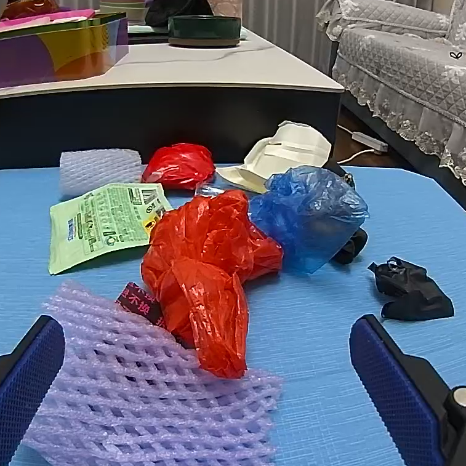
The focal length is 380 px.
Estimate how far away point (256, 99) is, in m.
0.41
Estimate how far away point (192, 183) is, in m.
0.39
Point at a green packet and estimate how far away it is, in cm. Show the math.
Pixel: (110, 219)
Edge pixels: (50, 239), (167, 201)
Span in the image = sqrt((167 - 50)^2 + (239 - 201)^2) = 123 px
Actual span: about 11.4 cm
Distance = focal length * actual span / span in the image = 380 * 11.4 / 123 = 35.2 cm
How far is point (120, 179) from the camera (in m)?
0.39
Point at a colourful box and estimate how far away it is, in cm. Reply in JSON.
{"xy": [66, 49], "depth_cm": 40.5}
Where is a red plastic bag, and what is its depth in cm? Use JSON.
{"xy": [206, 247], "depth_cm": 23.4}
